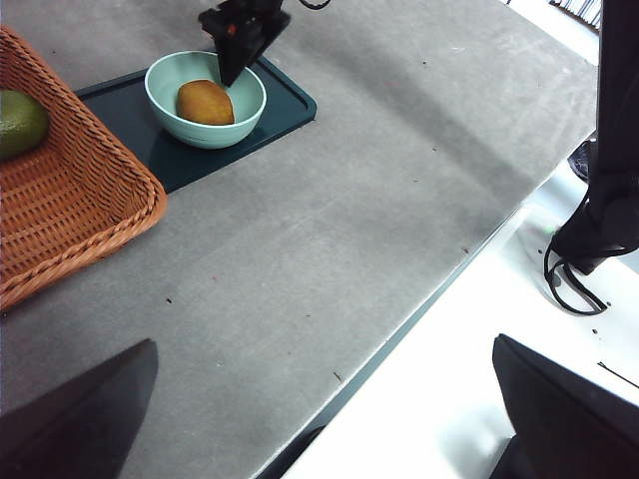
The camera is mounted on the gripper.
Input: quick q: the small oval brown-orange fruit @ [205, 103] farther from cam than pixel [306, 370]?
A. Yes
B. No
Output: A
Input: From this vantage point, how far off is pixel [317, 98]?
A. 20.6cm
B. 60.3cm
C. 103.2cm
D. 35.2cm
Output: B
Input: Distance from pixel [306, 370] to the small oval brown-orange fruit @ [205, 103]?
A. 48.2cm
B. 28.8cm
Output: B
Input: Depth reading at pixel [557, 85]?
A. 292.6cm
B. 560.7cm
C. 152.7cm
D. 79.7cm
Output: D
